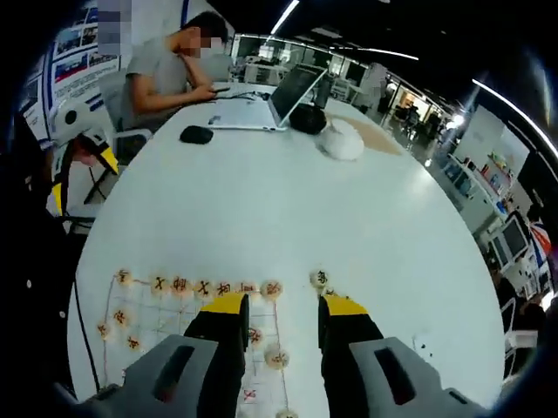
(1) the point at (247, 56) or the point at (255, 134) nearer to camera
Solution: the point at (255, 134)
(2) What's nearer the camera in this picture, the point at (423, 269) or the point at (328, 308)?
Solution: the point at (328, 308)
(3) Quick one: depth of the point at (386, 173)?
Solution: roughly 54.4 centimetres
